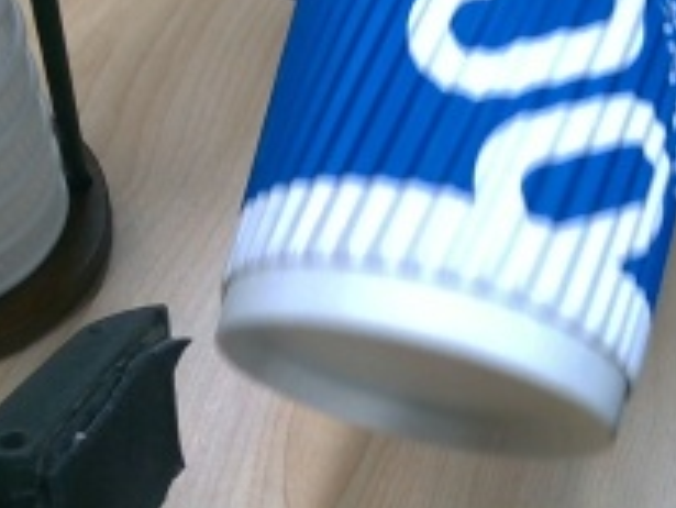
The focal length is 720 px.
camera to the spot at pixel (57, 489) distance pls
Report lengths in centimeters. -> Roughly 6.4 cm from the viewpoint.
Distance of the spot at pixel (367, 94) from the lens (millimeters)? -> It's about 89 mm away.
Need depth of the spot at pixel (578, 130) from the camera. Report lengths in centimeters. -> Around 8.6 cm.
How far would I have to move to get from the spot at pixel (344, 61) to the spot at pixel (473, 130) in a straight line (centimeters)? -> It comes to 1.9 cm.
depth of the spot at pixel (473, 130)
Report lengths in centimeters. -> That's 8.4 cm.
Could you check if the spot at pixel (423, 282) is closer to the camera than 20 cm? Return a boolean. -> True
